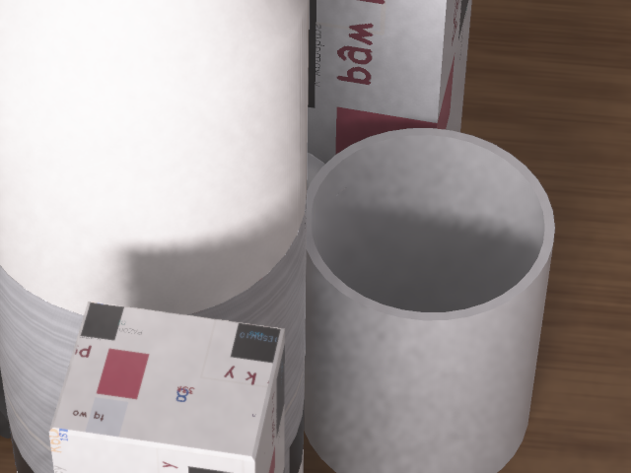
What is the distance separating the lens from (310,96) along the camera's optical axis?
723 mm

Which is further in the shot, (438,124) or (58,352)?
(438,124)

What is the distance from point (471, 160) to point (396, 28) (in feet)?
0.170

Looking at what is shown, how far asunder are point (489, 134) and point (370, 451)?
16.5cm

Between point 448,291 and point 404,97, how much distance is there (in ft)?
0.274

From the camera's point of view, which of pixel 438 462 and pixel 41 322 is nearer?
pixel 41 322

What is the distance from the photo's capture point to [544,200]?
0.695 metres

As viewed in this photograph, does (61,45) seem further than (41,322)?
No

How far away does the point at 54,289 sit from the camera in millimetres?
581

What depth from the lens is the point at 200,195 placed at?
21.76 inches

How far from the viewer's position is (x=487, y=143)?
710mm

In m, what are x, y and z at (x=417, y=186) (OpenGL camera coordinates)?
(0.033, 0.016, -0.730)

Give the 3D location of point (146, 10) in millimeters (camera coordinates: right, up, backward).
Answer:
(-38, 51, -516)

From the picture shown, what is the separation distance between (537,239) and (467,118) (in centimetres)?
14.7

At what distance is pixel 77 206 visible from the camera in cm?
55.2

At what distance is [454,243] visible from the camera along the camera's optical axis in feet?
2.456

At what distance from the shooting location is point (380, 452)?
2.359ft
